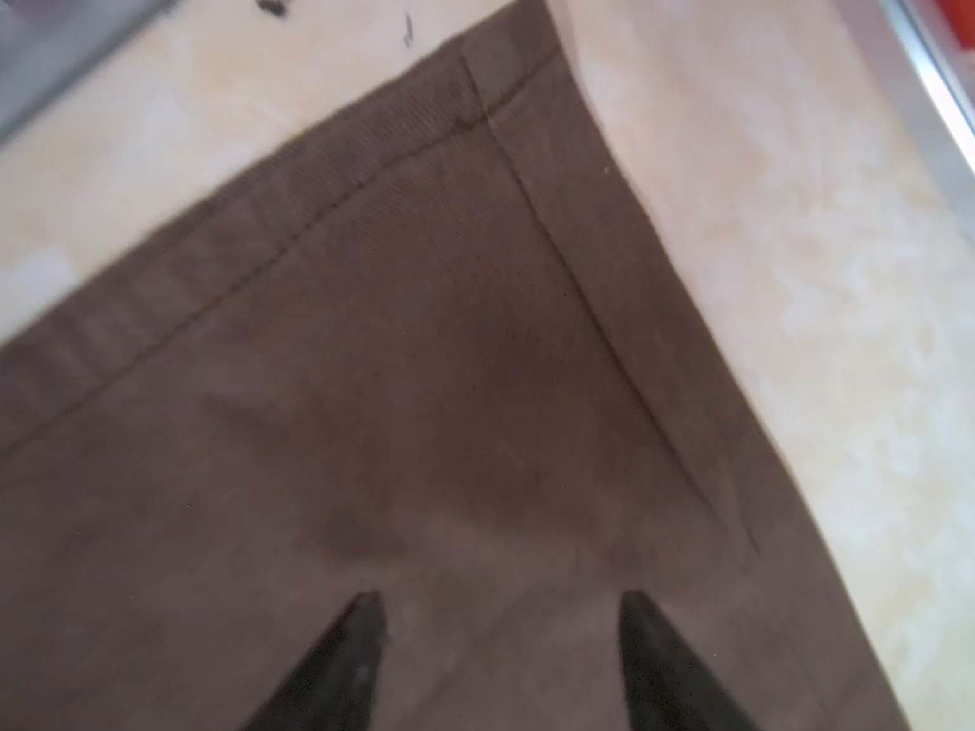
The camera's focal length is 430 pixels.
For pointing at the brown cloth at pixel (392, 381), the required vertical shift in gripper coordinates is up.
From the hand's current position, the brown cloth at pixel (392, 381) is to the left.
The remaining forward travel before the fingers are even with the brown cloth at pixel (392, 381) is 3.4 cm.
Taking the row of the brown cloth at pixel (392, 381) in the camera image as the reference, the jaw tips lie below it.
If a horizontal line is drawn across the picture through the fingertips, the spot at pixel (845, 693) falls below it.
